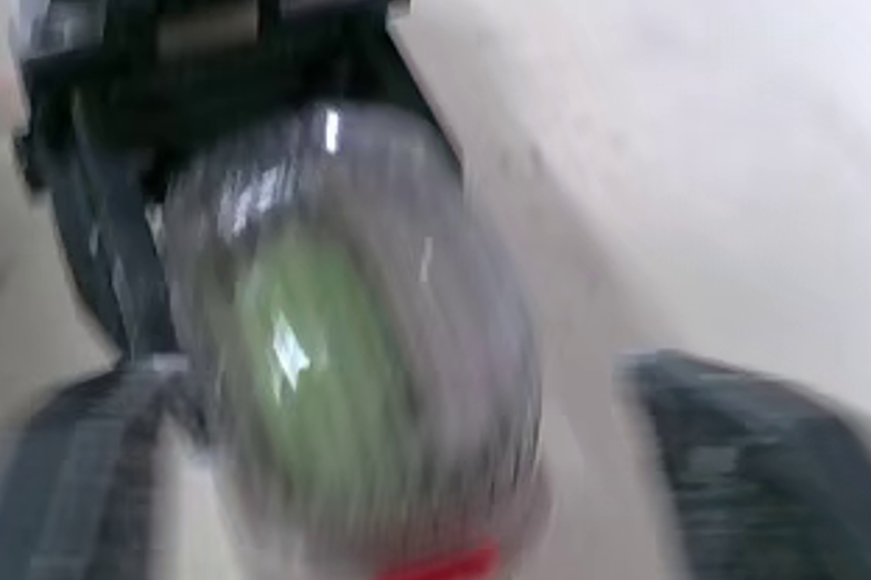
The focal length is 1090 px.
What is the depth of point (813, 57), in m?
0.324
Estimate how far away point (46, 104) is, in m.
0.191
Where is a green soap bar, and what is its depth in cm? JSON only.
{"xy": [319, 352], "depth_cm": 12.4}
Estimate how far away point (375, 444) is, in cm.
12.0
